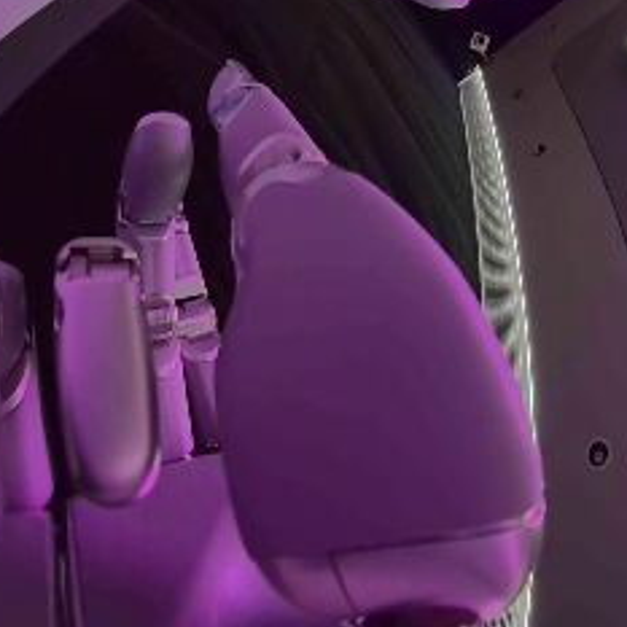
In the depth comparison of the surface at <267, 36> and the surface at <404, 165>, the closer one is the surface at <267, 36>.
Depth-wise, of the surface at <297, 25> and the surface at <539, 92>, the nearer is the surface at <297, 25>.
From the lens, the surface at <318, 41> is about 1.2 metres away.
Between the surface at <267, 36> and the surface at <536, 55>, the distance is 2.2 metres.
